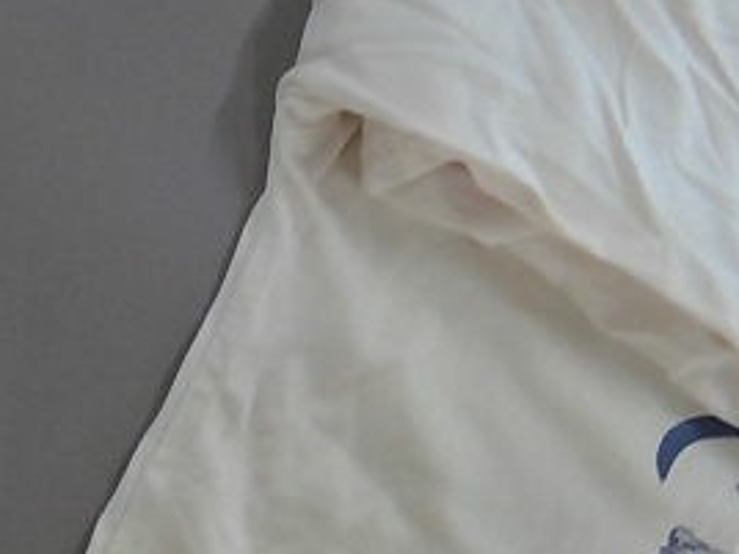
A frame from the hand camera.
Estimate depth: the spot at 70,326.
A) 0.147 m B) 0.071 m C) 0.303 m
C)
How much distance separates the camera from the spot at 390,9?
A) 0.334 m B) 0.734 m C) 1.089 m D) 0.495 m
A)
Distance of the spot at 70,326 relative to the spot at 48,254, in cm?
1.8 cm
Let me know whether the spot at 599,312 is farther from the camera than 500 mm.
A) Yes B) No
B)
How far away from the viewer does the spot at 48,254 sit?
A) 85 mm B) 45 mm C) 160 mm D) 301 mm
D)
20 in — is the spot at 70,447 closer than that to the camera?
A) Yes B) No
A)
